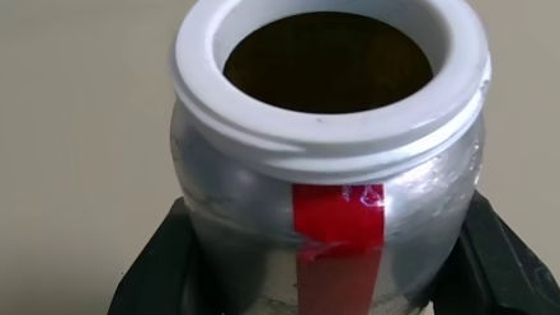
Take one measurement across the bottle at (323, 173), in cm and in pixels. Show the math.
Physical size ≈ 4.7 cm
Endpoints: (176, 171), (478, 177)
Size in pixels = sqrt((478 - 176)^2 + (177 - 171)^2) = 302 px
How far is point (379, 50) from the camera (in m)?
0.089
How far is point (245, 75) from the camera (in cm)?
9.1
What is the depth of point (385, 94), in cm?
9.3
